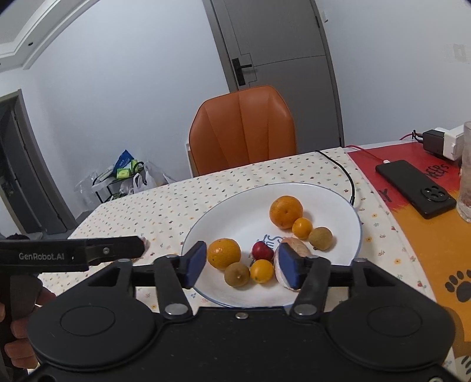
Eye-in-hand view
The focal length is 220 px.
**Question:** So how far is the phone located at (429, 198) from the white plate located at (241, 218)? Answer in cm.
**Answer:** 28.9 cm

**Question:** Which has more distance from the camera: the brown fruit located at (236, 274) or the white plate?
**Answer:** The white plate

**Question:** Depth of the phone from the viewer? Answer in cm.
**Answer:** 23.3 cm

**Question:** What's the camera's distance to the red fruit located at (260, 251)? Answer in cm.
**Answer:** 23.4 cm

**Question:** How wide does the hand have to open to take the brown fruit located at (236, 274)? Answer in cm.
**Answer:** 2.6 cm

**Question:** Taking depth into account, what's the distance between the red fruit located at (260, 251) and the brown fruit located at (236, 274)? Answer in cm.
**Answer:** 3.9 cm

